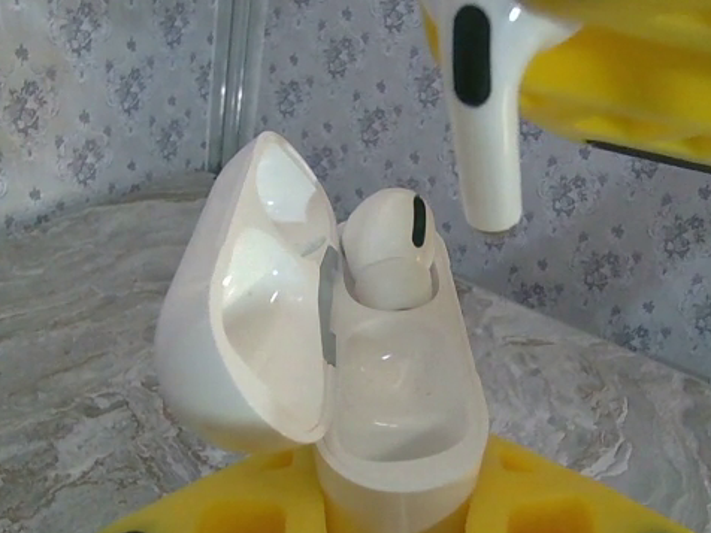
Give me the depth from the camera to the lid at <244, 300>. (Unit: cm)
7.1 centimeters
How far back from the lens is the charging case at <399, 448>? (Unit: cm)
6.8 centimeters
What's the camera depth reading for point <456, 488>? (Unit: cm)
6.5 centimeters
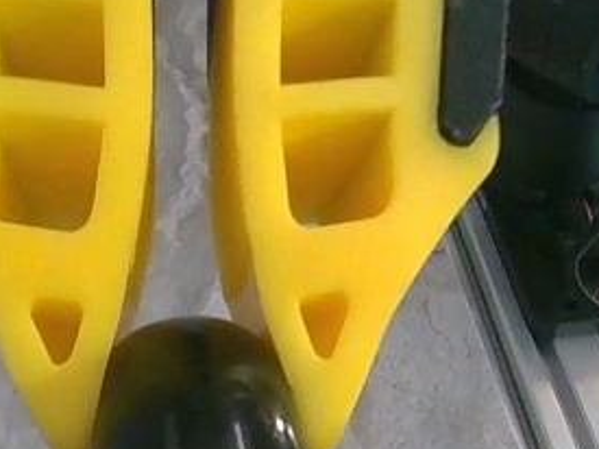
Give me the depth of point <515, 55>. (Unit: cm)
37.7 centimeters
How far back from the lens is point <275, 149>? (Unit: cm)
8.3 centimeters
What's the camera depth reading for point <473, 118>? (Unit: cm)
8.5 centimeters
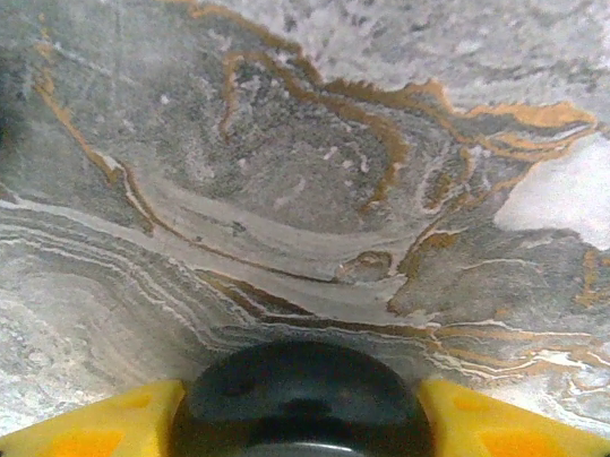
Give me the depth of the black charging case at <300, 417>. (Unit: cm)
6.7 centimeters
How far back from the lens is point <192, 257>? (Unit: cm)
7.4 centimeters
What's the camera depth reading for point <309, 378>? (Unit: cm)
7.1 centimeters
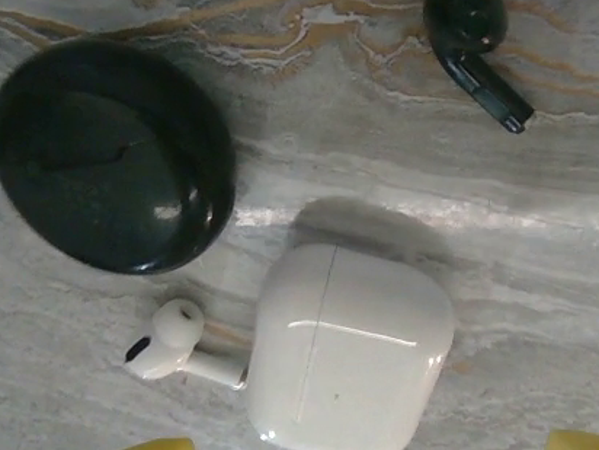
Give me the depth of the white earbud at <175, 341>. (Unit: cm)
14.6 centimeters
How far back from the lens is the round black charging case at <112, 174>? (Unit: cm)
11.4 centimeters
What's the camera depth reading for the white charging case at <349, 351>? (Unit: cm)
12.3 centimeters
